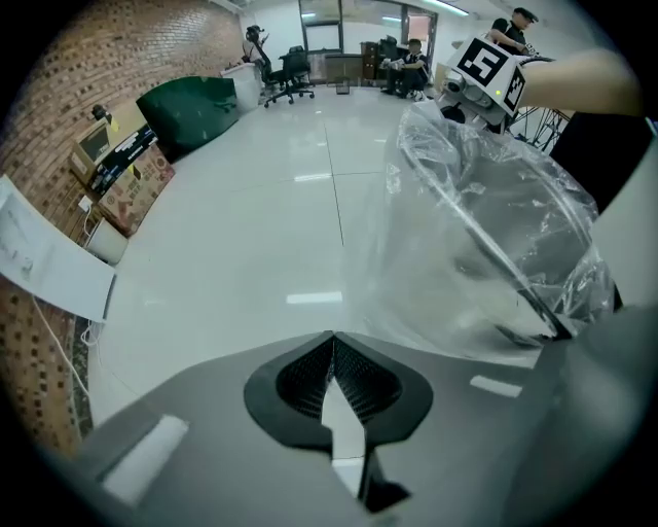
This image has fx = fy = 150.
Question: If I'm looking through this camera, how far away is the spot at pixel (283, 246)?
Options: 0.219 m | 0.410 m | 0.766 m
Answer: 0.410 m

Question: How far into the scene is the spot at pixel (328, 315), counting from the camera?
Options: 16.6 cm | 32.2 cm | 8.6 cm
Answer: 32.2 cm

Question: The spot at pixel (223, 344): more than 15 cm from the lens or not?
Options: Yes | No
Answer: Yes

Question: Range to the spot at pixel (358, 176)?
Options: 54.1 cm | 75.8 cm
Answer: 54.1 cm

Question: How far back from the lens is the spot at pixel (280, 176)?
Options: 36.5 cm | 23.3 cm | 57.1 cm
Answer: 57.1 cm

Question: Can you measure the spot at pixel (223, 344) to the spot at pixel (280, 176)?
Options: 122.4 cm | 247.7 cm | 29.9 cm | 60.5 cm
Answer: 60.5 cm

